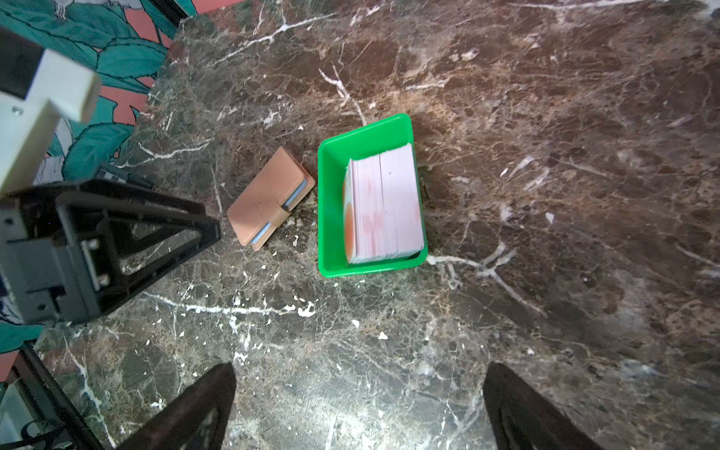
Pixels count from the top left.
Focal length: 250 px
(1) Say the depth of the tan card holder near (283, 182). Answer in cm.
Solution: 28.9 cm
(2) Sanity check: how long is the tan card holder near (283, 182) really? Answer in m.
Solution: 0.108 m
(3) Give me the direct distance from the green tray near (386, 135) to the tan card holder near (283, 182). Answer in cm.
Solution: 12.6 cm
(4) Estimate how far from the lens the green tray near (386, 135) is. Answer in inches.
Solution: 9.5 in
